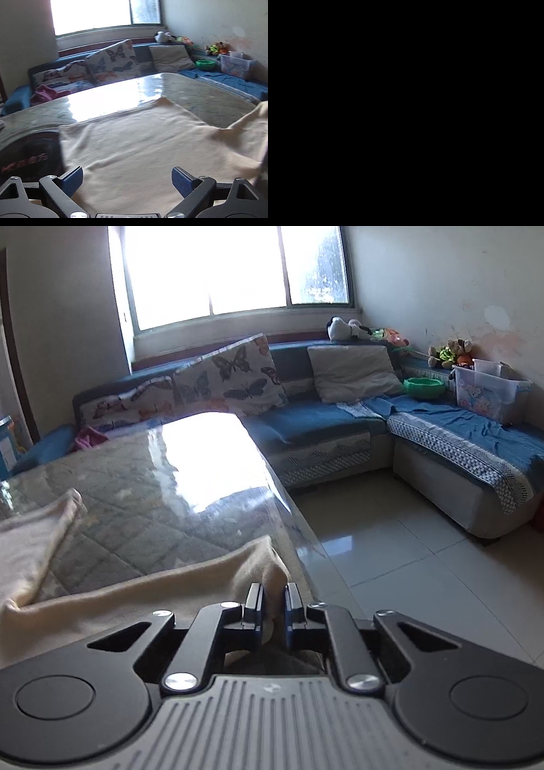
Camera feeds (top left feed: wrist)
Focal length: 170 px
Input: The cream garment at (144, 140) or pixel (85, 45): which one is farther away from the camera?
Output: Pixel (85, 45) is further away.
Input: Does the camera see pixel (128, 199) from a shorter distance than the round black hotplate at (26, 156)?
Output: yep
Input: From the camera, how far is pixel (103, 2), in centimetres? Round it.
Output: Roughly 241 centimetres.
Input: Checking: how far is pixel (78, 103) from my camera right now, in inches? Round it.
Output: It's 20 inches away.
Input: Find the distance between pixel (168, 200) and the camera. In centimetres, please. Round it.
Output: The depth is 17 centimetres.
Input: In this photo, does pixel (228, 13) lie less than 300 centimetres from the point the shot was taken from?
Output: yep
